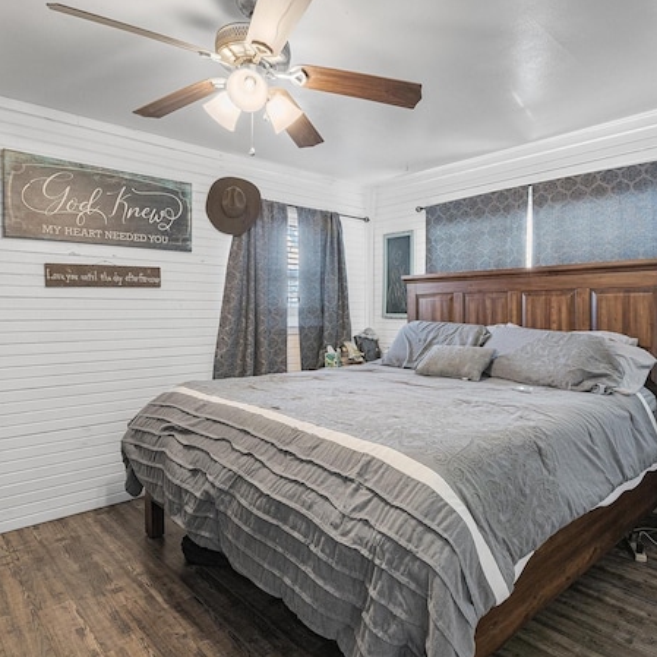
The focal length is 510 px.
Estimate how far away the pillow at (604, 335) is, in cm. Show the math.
Edge pixels: (575, 331), (638, 343)
Actual size ≈ 38.8 cm
Size in the image = √((638 − 575)² + (343 − 331)²) = 64 px
Depth = focal length × actual size ÷ size in the image = 510 × 38.8 ÷ 64 = 309.2 cm
